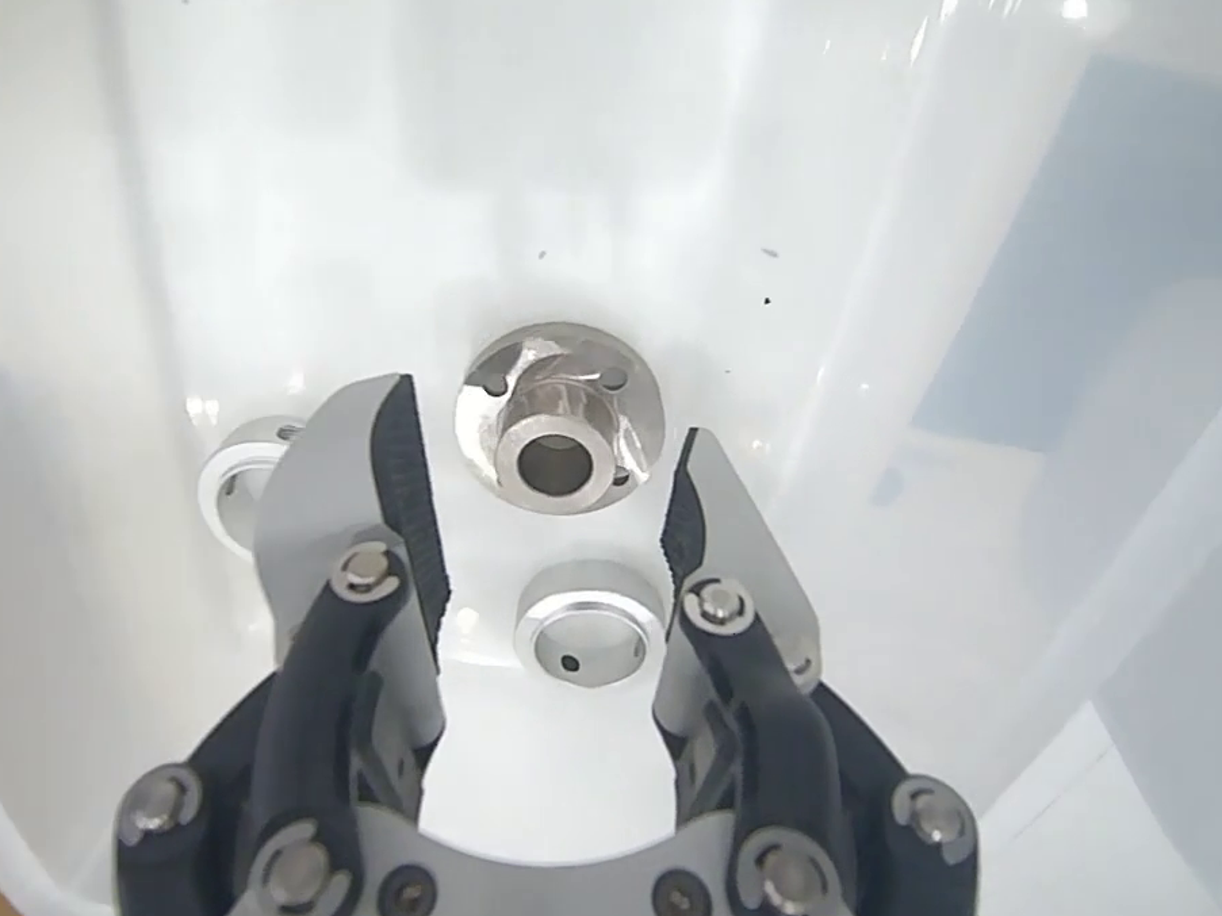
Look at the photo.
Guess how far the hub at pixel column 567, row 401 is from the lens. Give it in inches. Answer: 6.1 in
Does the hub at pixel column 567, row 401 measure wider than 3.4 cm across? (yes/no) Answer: Yes
